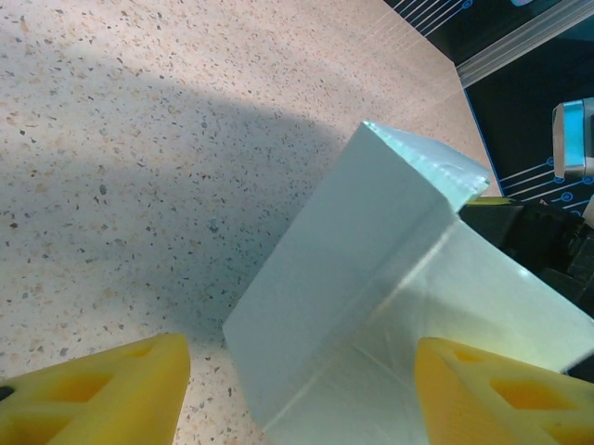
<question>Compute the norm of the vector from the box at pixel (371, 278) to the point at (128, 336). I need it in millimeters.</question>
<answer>roughly 127 mm</answer>
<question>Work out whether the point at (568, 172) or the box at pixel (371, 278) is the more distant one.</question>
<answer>The point at (568, 172) is further.</answer>
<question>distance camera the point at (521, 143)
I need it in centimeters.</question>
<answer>Around 72.4 cm.</answer>
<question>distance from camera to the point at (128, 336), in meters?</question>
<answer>0.168 m.</answer>
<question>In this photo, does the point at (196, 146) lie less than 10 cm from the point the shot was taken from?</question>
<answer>no</answer>
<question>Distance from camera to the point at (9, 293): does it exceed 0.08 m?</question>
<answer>yes</answer>
